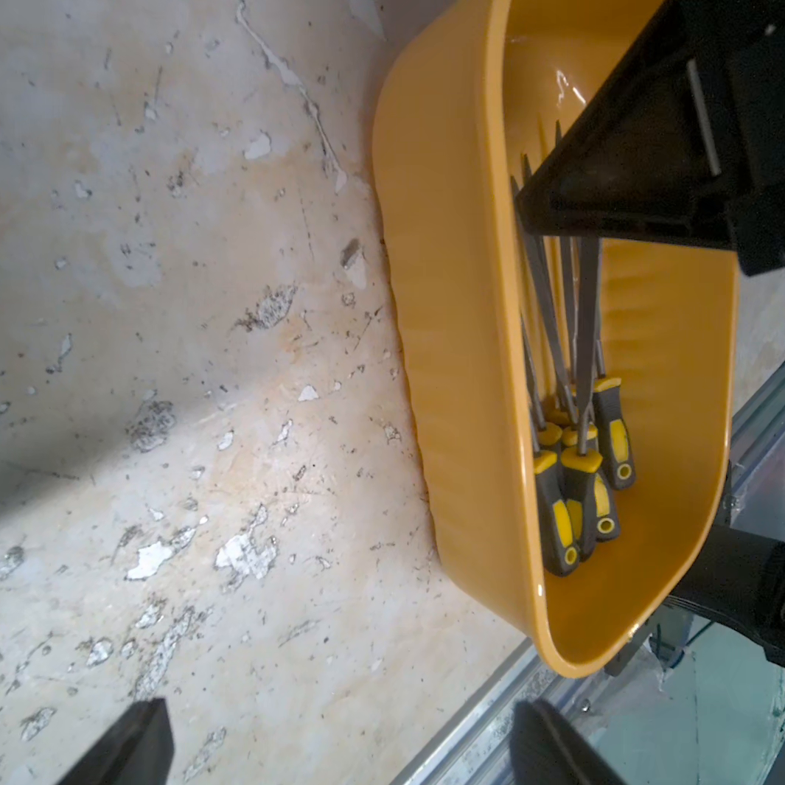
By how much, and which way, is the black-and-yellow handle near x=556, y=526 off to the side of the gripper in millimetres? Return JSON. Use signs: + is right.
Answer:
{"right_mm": 101}
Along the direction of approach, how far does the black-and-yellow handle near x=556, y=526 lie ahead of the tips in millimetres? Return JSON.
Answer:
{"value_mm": 137}
